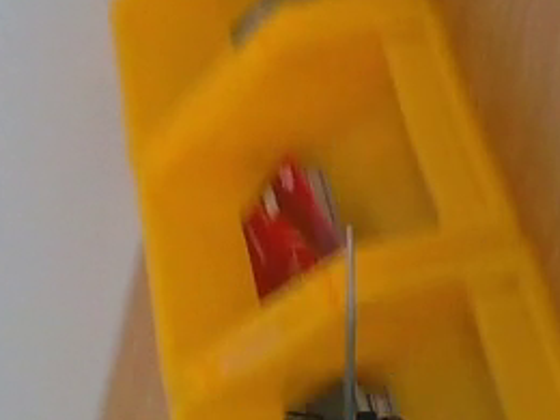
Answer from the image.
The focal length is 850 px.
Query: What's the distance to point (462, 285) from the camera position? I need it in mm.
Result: 312
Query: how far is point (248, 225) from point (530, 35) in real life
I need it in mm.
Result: 189
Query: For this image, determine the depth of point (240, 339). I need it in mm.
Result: 364
